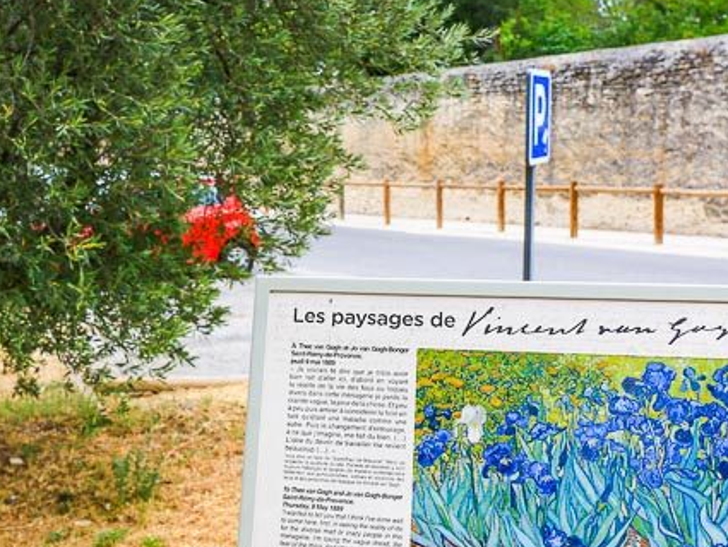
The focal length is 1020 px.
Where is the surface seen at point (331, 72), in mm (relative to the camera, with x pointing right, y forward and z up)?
(-173, 5269, 1047)

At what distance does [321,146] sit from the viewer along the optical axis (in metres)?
5.10

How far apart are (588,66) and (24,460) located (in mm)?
16206

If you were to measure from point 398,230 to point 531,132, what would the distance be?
11.2m

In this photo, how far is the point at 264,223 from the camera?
5.21 m

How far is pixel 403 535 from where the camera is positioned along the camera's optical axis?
207cm

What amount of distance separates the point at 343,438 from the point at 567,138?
18.5 metres

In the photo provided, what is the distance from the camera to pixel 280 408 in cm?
217

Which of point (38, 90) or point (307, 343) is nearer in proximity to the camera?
point (307, 343)

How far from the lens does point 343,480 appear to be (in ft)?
6.94

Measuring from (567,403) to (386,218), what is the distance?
19.2m

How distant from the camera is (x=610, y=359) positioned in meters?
2.12

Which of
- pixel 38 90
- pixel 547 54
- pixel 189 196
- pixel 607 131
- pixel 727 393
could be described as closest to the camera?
pixel 727 393

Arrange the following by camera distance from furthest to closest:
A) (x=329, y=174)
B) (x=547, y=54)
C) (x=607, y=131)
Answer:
(x=547, y=54)
(x=607, y=131)
(x=329, y=174)

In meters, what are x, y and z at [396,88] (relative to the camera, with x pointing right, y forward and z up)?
(0.18, 5.85, 1.07)

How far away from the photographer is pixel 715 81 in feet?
57.7

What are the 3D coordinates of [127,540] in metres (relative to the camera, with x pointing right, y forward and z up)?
(-1.03, 4.41, -1.16)

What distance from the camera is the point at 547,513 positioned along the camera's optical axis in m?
2.06

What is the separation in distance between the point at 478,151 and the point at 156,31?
59.5ft

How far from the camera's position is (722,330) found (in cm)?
209

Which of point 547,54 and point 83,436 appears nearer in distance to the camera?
point 83,436

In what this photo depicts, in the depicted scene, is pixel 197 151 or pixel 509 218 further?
pixel 509 218

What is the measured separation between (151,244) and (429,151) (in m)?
18.7
